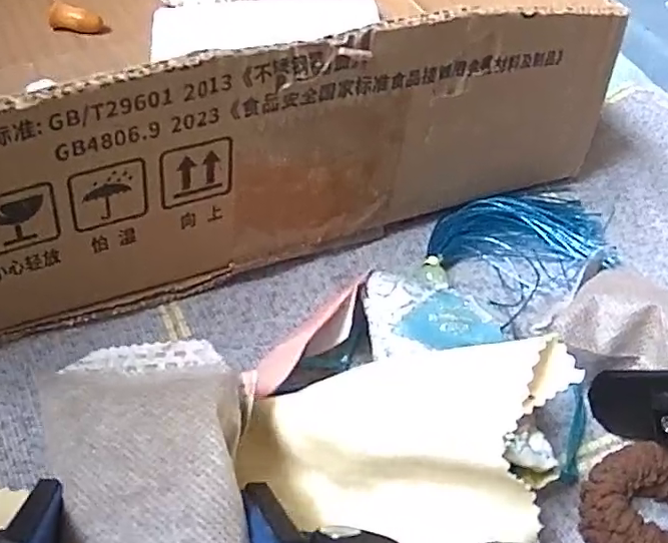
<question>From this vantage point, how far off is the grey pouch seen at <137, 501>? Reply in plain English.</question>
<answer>From the lens, the grey pouch seen at <137, 501> is about 0.12 metres away.</answer>
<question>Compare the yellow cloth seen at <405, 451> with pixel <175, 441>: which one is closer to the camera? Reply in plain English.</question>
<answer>The nearer to the camera, of the yellow cloth seen at <405, 451> and pixel <175, 441>, is pixel <175, 441>.</answer>
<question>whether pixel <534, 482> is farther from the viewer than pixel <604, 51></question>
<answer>No</answer>
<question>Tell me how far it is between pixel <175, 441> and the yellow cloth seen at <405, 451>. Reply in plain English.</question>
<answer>Between pixel <175, 441> and the yellow cloth seen at <405, 451>, the distance is 0.06 metres.</answer>
